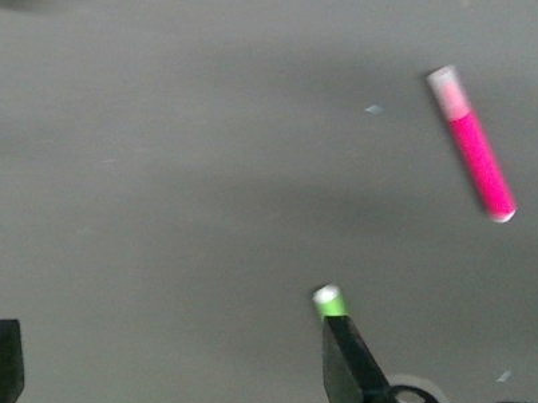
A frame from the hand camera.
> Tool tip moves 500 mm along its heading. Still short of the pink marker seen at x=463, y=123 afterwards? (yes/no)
no
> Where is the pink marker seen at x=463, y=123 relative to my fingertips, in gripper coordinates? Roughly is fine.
Move 0.19 m right, 0.07 m up and 0.21 m forward.
